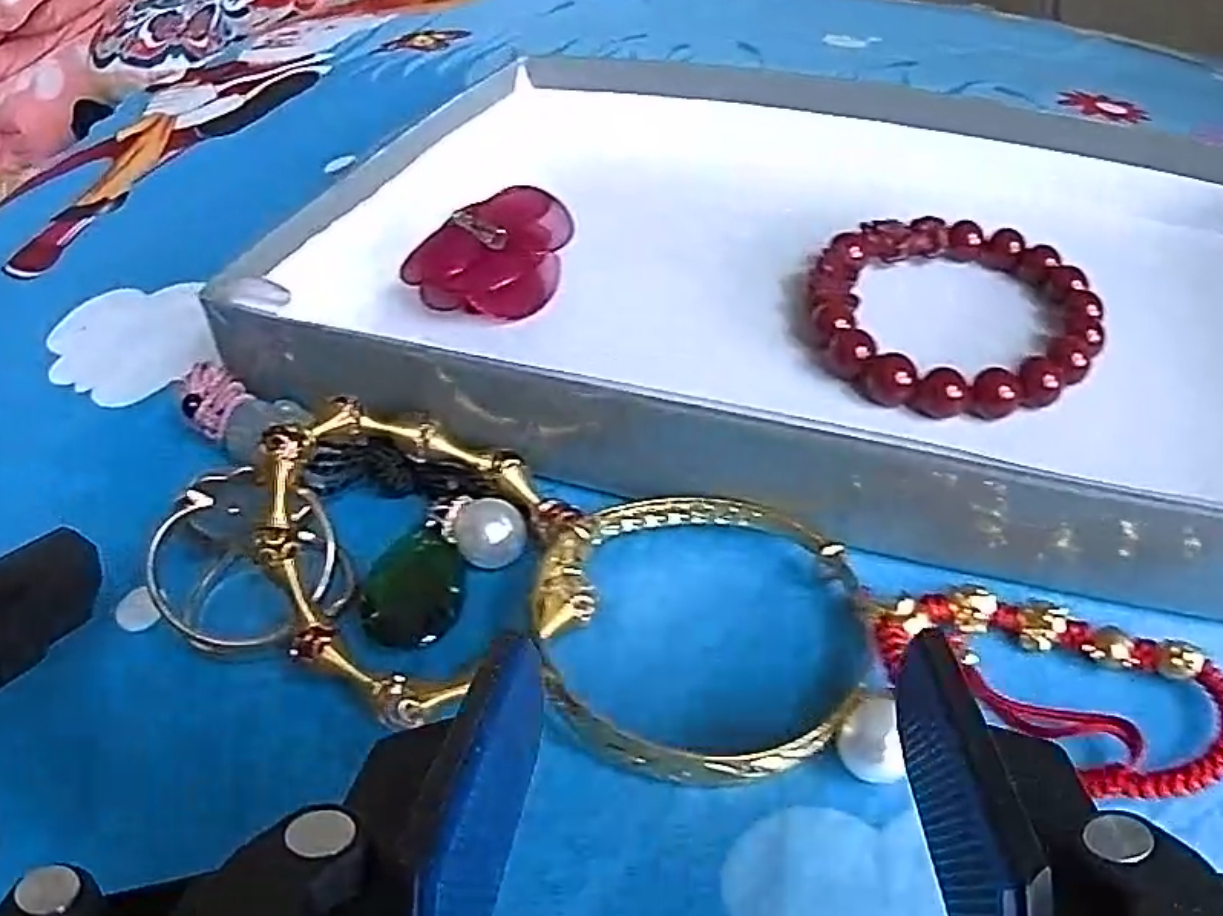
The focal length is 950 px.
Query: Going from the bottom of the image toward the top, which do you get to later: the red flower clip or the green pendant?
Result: the red flower clip
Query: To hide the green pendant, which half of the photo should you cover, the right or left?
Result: left
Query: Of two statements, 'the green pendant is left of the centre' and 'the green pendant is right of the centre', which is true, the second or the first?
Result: the first
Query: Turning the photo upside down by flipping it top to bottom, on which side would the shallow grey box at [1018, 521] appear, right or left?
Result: right
